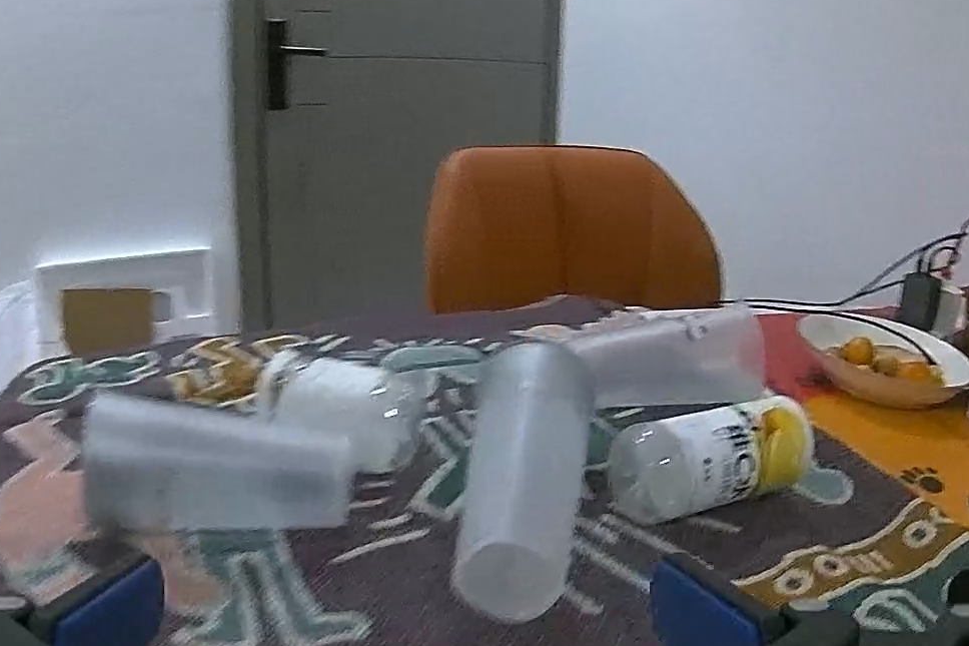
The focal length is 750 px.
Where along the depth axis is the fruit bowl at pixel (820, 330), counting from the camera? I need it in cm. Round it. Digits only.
70
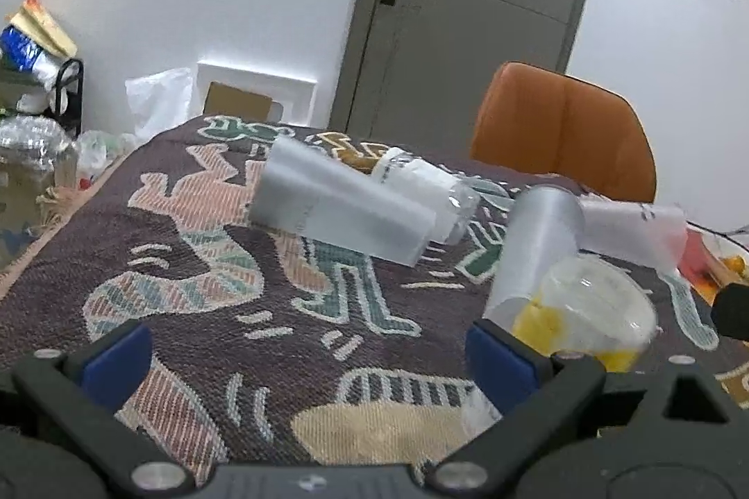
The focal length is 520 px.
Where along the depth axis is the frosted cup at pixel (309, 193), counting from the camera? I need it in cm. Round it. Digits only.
42
